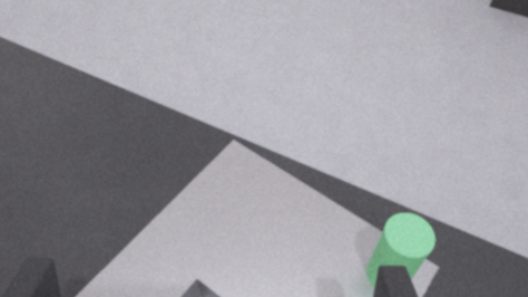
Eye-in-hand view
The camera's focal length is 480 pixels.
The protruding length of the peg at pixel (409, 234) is 4.2cm.
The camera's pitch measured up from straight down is 37 deg.
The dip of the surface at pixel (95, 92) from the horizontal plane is 0 deg.
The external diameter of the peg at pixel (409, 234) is 2.1cm.
